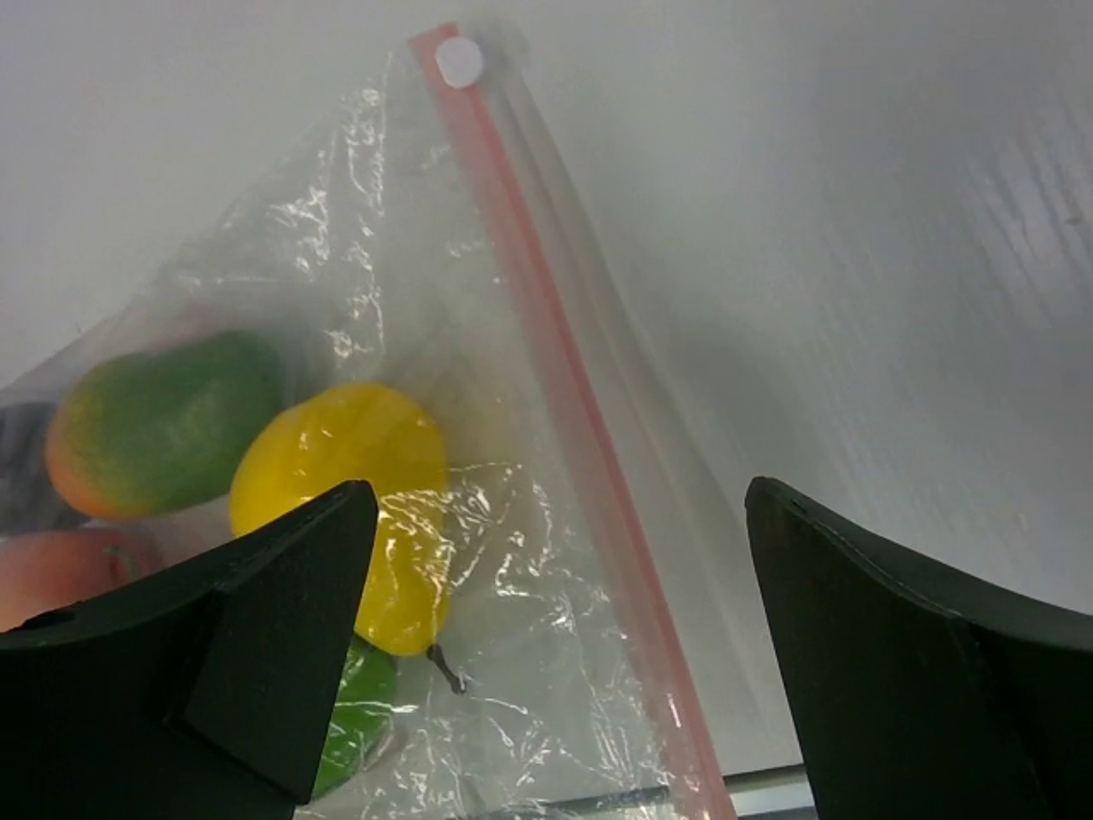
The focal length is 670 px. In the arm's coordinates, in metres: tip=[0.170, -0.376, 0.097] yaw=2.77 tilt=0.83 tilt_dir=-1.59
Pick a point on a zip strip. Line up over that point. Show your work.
Zip strip: pixel (661, 670)
Going straight down, the gripper lands at: (644, 446)
Gap right in the picture ≈ 0.006 m
Gap up in the picture ≈ -0.079 m
Picture right, in the arm's axes = (cos(yaw), sin(yaw)) = (cos(2.77), sin(2.77)) = (-0.932, 0.363)
Picture up, in the arm's axes = (-sin(yaw), cos(yaw)) = (-0.363, -0.932)
Move = gap right * picture right + gap up * picture up = 0.006 * (-0.932, 0.363) + (-0.079) * (-0.363, -0.932) = (0.023, 0.076) m
Target = tip + move = (0.170, -0.376) + (0.023, 0.076) = (0.193, -0.300) m
Distance to move = sqrt(0.023^2 + 0.076^2) = 0.079 m
Lined up before moving (within 0.02 m)? 0.079 >= 0.02, so no
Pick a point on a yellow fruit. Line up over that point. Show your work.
Yellow fruit: pixel (359, 431)
Going straight down, the gripper lands at: (644, 446)
Gap right in the picture ≈ -0.082 m
Gap up in the picture ≈ 0.006 m
Picture right, in the arm's axes = (cos(yaw), sin(yaw)) = (cos(2.77), sin(2.77)) = (-0.932, 0.363)
Picture up, in the arm's axes = (-sin(yaw), cos(yaw)) = (-0.363, -0.932)
Move = gap right * picture right + gap up * picture up = -0.082 * (-0.932, 0.363) + 0.006 * (-0.363, -0.932) = (0.074, -0.035) m
Target = tip + move = (0.170, -0.376) + (0.074, -0.035) = (0.244, -0.411) m
Distance to move = sqrt(0.074^2 + (-0.035)^2) = 0.082 m
Lined up before moving (within 0.02 m)? 0.082 >= 0.02, so no
